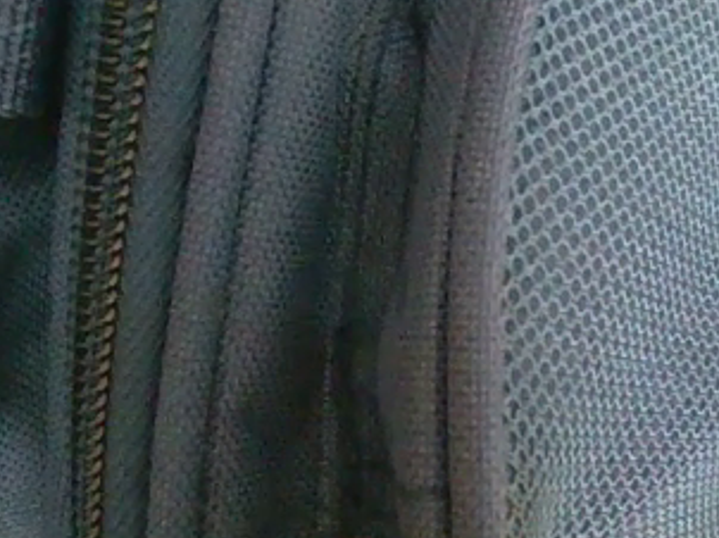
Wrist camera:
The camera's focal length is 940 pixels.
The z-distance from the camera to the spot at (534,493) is 3.6 in.
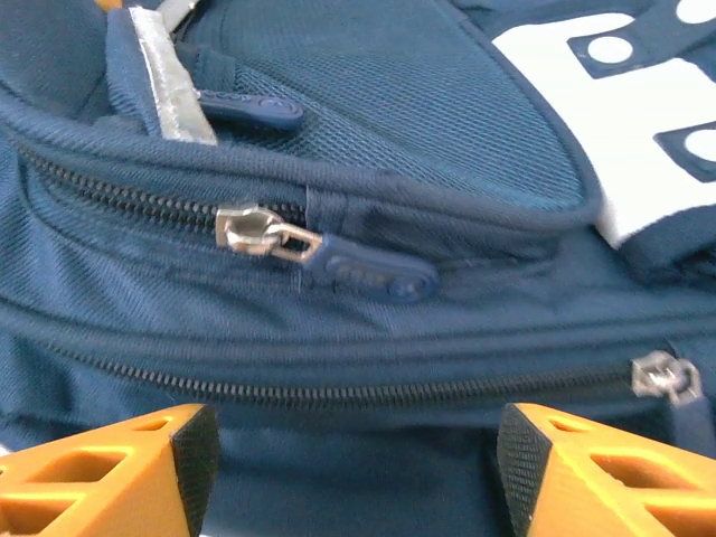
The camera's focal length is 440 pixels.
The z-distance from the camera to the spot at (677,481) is 2.5 in.
